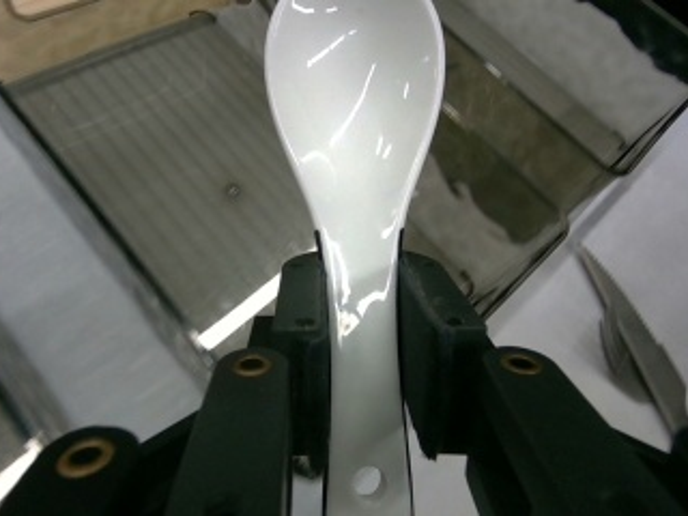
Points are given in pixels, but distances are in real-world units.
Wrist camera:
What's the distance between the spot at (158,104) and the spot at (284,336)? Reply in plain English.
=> Just about 23.9 centimetres.
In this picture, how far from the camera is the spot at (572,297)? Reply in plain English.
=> That's 28.3 centimetres.
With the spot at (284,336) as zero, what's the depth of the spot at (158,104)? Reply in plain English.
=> Around 19.1 centimetres, I think.
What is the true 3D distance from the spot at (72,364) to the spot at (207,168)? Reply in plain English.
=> Around 12.1 centimetres, point to point.
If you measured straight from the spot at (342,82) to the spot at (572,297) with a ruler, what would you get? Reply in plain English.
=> Roughly 24.4 centimetres.
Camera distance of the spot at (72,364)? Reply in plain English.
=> Maybe 19.6 centimetres.
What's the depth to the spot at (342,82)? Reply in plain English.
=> About 8.8 centimetres.
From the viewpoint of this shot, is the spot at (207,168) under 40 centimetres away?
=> yes
